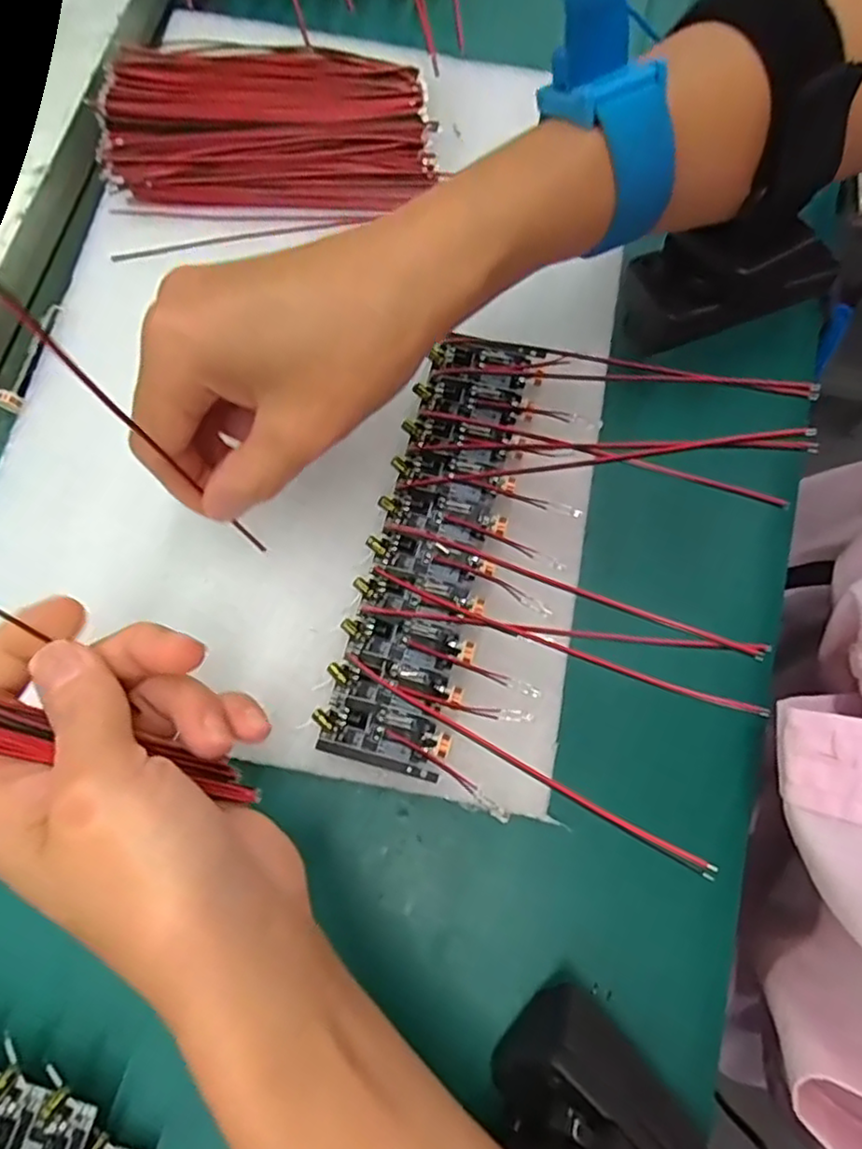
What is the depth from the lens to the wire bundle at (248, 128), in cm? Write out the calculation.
Opposite edges: (102, 128), (436, 128)
Physical size across the view ≈ 14.0 cm
Size in pixels = 436 - 102 = 334 px
Focal length ≈ 650 px
Distance from the camera = focal length · physical size / size in pixels = 650 · 14.0 / 334 = 27.2 cm
